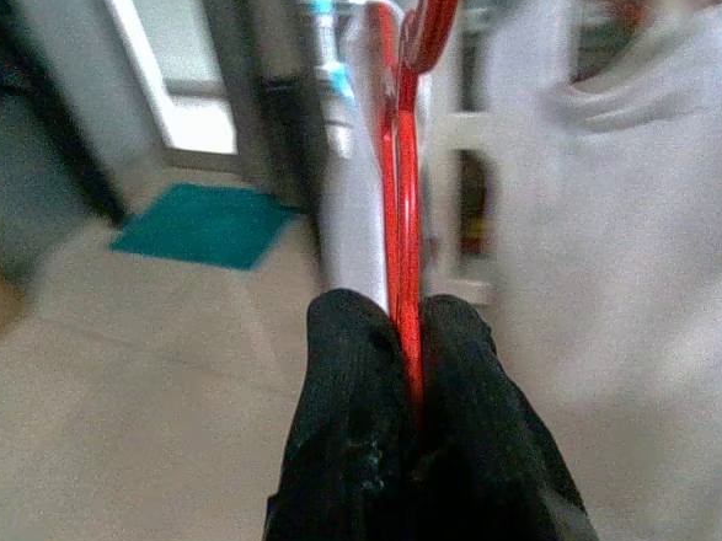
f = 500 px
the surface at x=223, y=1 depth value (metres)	1.013
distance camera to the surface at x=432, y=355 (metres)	0.076
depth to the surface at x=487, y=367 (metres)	0.072
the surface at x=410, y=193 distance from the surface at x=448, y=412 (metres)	0.042
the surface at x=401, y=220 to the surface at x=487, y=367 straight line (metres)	0.033
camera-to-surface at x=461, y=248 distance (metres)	0.932
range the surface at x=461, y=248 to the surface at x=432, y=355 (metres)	0.876
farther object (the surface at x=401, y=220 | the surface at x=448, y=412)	surface at x=401, y=220
